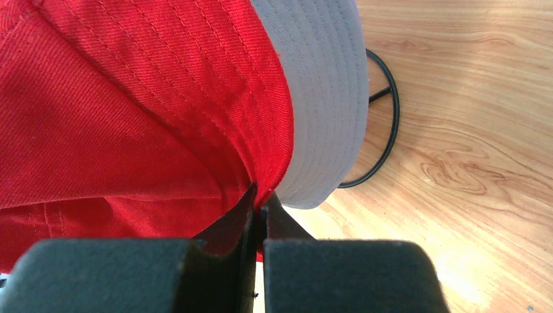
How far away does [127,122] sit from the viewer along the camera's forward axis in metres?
0.140

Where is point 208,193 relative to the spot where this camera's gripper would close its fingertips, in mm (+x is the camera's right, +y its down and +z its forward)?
(-34, 4, 20)

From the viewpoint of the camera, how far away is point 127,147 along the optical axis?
0.145m

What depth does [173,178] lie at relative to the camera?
0.524 feet

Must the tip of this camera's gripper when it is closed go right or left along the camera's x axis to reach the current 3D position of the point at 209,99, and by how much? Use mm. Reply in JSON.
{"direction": "left", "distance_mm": 27}

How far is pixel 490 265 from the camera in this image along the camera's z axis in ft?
0.603

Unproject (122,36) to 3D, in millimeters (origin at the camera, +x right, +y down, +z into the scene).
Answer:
(-68, -53, 125)

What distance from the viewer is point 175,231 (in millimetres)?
174

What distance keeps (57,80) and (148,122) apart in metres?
0.041

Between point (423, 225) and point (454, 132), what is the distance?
0.248 feet

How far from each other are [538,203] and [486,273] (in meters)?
0.057

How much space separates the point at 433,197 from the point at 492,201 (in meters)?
0.038

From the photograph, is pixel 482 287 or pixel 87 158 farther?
pixel 482 287

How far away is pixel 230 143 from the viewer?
157mm

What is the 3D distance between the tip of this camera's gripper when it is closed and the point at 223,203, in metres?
0.036

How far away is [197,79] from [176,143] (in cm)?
3.8

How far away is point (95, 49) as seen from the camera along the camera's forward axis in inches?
4.93

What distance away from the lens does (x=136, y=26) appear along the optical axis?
0.124m

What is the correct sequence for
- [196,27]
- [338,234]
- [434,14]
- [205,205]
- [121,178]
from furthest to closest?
[338,234] → [434,14] → [205,205] → [121,178] → [196,27]

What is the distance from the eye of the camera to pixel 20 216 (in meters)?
0.150

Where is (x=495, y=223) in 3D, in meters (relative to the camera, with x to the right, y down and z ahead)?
(0.145, 0.045, 0.181)

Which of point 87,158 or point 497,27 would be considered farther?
point 497,27

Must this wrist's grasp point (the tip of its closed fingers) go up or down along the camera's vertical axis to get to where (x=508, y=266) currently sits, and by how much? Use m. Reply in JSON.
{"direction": "down", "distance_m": 0.051}

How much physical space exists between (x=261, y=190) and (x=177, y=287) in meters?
0.093

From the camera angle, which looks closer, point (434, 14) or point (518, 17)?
point (518, 17)

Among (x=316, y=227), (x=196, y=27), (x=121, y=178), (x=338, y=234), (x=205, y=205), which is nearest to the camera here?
(x=196, y=27)

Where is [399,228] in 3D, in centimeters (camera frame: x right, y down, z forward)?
(10.7, 6.3, 23.7)
